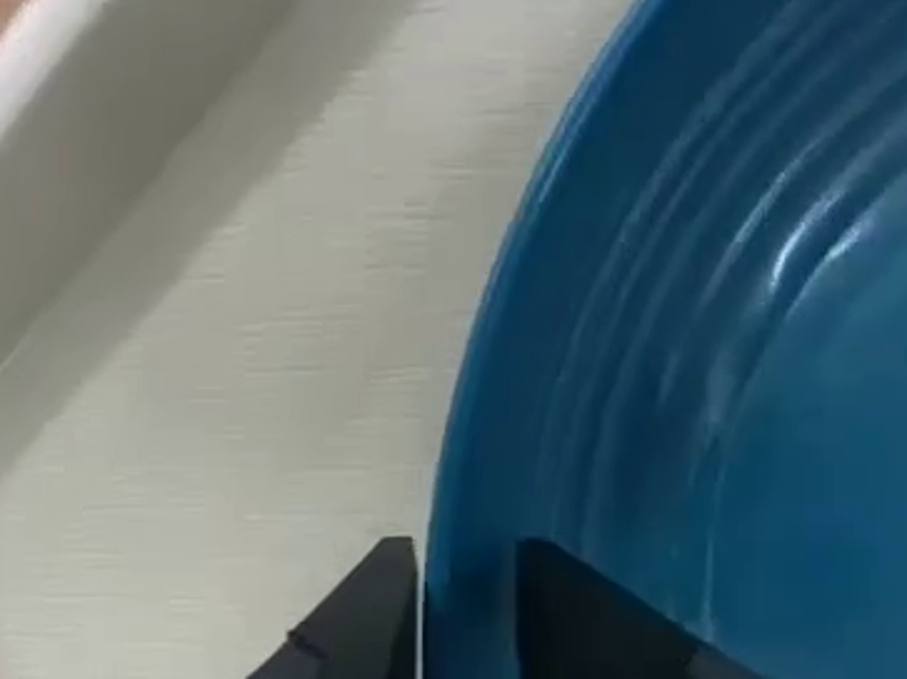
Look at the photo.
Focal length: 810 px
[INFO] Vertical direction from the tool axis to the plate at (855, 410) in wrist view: up
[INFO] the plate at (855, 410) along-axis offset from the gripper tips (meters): 0.027
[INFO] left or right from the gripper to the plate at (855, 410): right
